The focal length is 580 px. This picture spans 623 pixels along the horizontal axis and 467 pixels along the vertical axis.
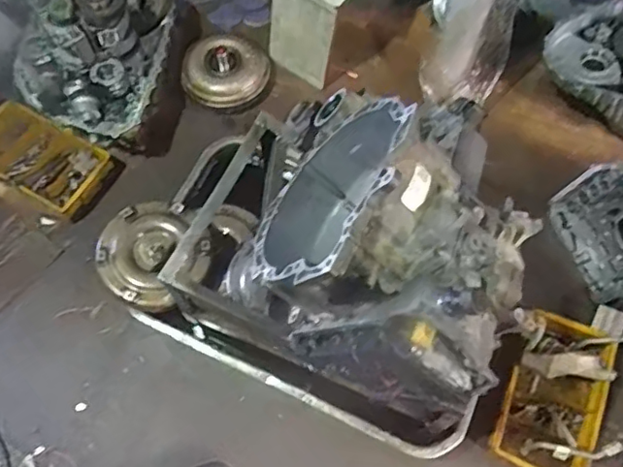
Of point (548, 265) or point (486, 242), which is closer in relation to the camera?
point (486, 242)

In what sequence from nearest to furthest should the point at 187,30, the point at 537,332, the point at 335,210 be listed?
the point at 335,210, the point at 537,332, the point at 187,30

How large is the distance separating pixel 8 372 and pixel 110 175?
556mm

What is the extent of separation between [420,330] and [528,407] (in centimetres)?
72.8

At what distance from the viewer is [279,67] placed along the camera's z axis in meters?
1.738

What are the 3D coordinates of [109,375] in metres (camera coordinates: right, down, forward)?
(-0.481, 0.338, 1.374)

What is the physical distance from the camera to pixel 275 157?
1.186 metres

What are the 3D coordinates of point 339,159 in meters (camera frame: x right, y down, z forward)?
(0.049, -0.133, 1.035)

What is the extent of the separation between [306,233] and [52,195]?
85.0 centimetres

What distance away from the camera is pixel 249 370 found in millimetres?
1303

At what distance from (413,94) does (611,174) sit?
2.162 feet

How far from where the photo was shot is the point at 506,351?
1299 millimetres

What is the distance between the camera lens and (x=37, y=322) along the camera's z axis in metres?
1.437

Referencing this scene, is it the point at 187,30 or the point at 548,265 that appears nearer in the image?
the point at 548,265

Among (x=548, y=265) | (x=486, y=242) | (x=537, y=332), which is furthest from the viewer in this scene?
(x=548, y=265)

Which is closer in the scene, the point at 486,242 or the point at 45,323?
the point at 486,242

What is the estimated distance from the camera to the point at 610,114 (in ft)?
5.114

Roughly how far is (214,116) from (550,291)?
1056mm

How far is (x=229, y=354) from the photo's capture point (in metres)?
1.318

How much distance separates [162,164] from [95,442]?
760mm

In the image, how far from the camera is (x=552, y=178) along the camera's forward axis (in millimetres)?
1569

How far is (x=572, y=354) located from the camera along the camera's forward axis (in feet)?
4.180

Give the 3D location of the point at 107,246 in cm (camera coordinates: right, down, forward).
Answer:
(-45.5, 2.9, 128.8)
